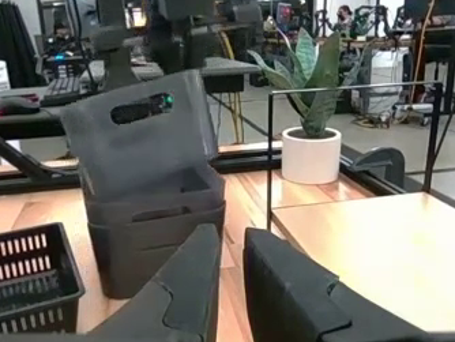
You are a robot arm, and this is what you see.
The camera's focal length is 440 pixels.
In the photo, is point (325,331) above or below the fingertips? Below.
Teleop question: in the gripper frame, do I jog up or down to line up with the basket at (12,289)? Down.
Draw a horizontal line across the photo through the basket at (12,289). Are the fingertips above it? Yes.
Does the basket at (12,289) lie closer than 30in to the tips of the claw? Yes.
